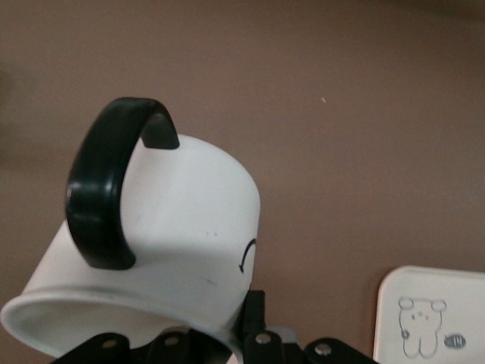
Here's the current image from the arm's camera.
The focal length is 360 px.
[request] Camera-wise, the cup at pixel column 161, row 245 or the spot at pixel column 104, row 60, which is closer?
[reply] cup at pixel column 161, row 245
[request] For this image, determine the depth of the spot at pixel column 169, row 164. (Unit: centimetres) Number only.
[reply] 14.1
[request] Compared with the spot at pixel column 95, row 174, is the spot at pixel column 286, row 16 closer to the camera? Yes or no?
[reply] No
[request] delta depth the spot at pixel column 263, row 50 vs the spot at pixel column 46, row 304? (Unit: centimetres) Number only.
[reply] 24.6
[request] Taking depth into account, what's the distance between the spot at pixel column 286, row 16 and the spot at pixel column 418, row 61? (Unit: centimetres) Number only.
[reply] 16.9
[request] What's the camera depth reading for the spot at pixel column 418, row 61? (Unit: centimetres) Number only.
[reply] 41.7
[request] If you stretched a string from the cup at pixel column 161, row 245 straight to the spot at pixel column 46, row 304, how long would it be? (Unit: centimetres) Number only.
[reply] 6.0
